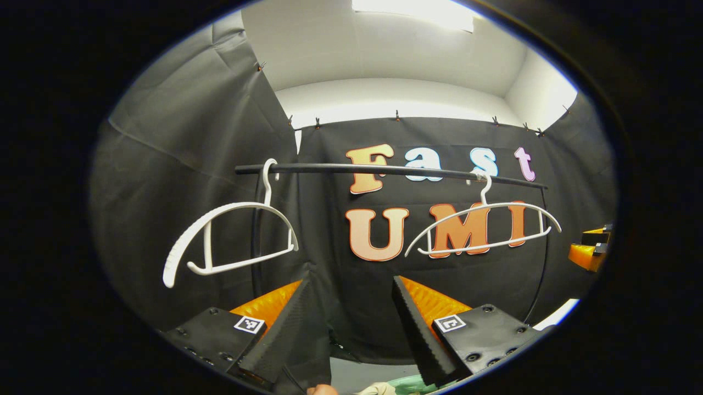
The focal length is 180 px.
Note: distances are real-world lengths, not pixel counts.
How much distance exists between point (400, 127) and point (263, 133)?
0.790 metres

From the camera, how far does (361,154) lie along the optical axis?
980mm

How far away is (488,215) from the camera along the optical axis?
0.717 metres

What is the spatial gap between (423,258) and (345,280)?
0.429m

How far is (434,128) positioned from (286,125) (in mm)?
918

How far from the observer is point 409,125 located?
966 mm

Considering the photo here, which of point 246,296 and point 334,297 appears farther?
point 334,297

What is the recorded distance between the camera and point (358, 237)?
851 mm

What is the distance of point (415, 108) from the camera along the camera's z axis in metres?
1.360

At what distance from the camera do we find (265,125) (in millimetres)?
725

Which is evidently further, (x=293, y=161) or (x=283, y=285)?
(x=293, y=161)

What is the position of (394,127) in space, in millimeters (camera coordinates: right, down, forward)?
(270, -521, 989)

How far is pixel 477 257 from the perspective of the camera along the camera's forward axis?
71.1 cm

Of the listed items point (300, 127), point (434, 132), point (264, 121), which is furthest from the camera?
point (300, 127)

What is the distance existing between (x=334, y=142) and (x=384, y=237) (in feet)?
2.381

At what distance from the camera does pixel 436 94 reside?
1380mm

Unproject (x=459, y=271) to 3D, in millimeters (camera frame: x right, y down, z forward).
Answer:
(570, 423, 731)

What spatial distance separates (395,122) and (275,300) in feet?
3.815

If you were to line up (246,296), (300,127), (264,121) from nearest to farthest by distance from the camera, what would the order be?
1. (246,296)
2. (264,121)
3. (300,127)

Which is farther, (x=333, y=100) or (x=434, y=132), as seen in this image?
(x=333, y=100)

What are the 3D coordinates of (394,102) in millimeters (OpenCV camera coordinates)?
(407, -1064, 1401)

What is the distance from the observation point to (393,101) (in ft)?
4.614

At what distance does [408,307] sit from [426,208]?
78.2 centimetres
